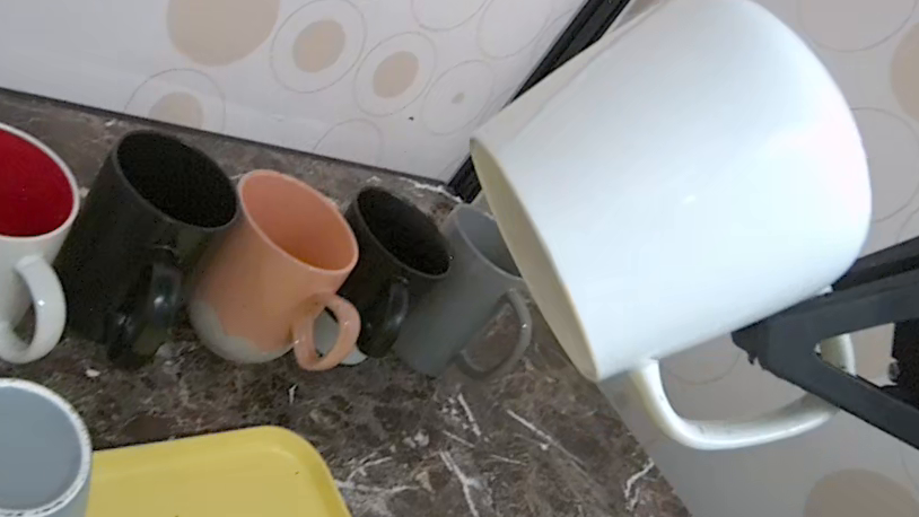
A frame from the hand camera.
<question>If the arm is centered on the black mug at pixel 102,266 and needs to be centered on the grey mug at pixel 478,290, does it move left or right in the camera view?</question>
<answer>right</answer>
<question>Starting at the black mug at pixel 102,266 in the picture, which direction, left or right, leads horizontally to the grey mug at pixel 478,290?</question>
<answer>right</answer>
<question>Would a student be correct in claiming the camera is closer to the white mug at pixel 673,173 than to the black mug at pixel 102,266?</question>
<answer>yes</answer>
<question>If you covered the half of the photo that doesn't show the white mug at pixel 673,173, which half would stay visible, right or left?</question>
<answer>right</answer>
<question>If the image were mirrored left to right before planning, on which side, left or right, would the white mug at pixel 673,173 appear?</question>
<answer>left</answer>
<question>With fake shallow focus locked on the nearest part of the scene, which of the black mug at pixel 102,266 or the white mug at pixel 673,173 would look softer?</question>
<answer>the black mug</answer>
